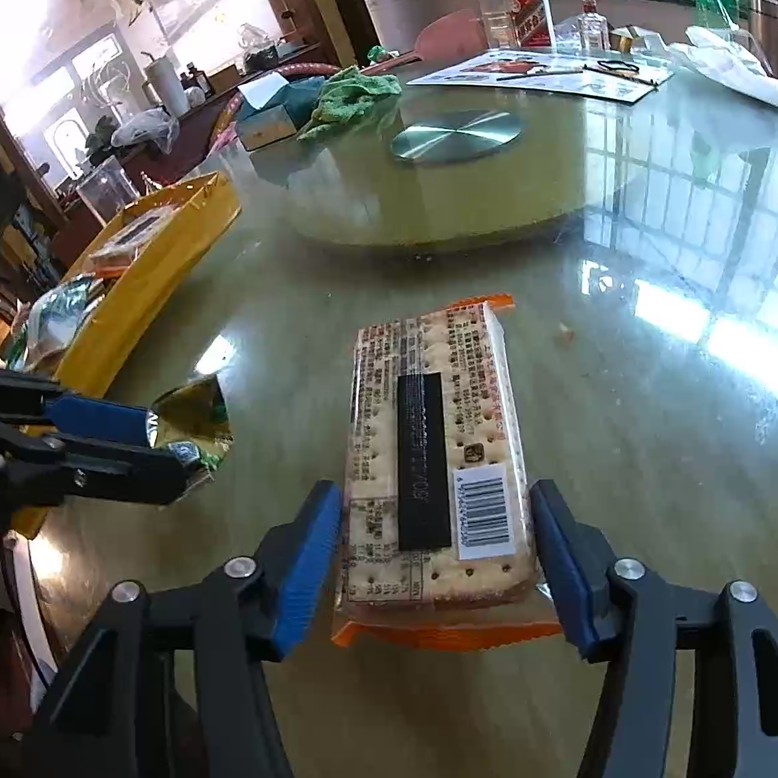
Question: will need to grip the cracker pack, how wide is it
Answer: 0.052 m.

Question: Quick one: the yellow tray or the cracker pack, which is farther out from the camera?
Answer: The yellow tray.

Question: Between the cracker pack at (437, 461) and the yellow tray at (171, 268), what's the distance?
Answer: 0.254 m.

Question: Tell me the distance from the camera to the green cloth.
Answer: 0.403 m.

